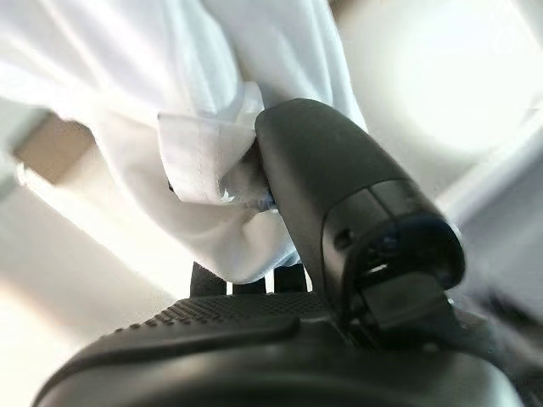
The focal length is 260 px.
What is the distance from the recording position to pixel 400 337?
47 mm

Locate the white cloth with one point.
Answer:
[212, 169]
